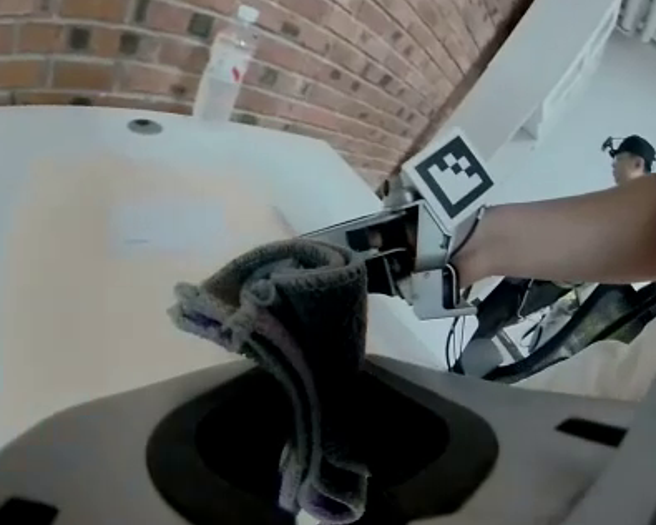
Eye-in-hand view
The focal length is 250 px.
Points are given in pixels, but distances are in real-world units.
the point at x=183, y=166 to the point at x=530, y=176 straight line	194.7 cm
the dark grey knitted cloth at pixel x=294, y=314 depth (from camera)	6.8 cm
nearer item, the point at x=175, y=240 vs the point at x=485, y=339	The point at x=175, y=240
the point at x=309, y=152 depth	56.7 cm
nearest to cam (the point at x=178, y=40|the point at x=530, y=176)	The point at x=178, y=40
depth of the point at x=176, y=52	30.6 cm
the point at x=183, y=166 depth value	31.6 cm
